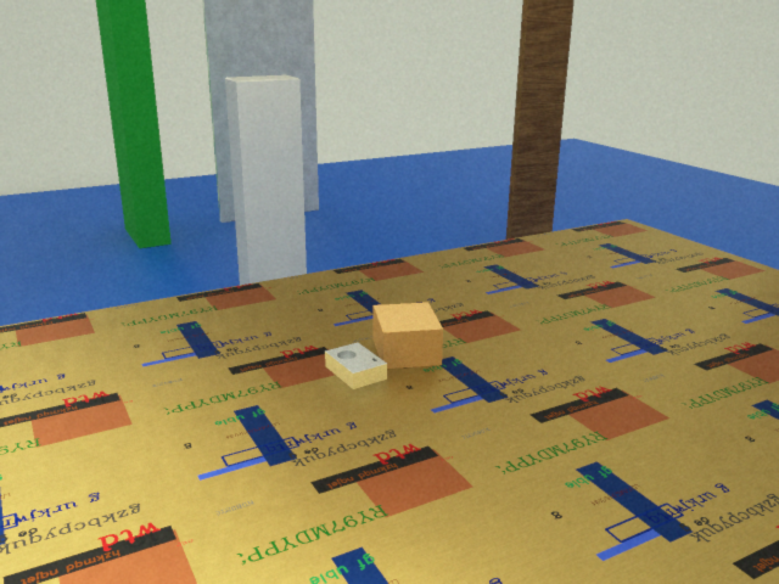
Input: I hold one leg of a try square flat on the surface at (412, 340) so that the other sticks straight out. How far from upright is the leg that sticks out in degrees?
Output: 90
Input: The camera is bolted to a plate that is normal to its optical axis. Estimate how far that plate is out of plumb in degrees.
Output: 22
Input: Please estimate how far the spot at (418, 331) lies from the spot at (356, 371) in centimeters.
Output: 10.4
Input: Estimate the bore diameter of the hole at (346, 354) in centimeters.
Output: 2.6
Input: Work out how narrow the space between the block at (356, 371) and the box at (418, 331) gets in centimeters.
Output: 1.0
